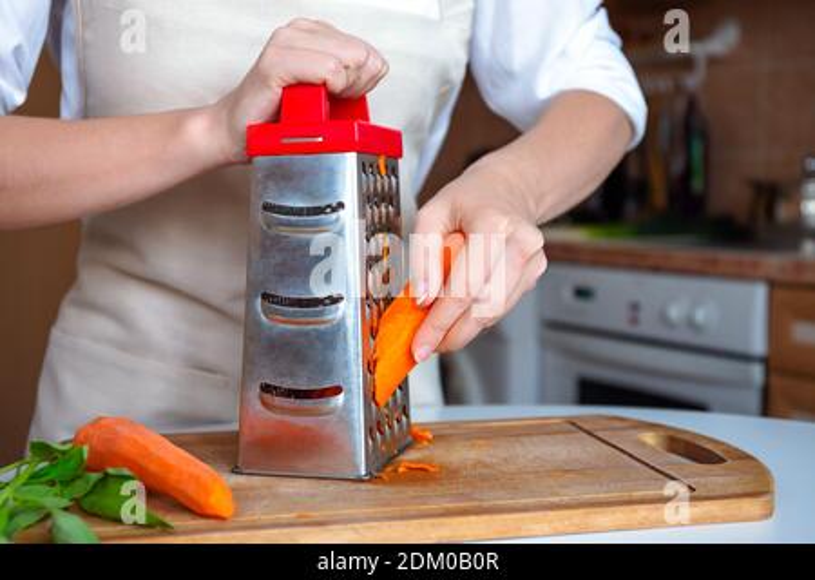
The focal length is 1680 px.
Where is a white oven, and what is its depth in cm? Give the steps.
Position in the image: (652, 339)
Opposite edges: (542, 328), (767, 350)
Apparent size = √((767 − 542)² + (350 − 328)²) = 226 px
Real size ≈ 56.0 cm
Distance from the camera = focal length × real size / apparent size = 1680 × 56.0 / 226 = 416.3 cm
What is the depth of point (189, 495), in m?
1.825
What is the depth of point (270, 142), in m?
1.946
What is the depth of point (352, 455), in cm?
194.8
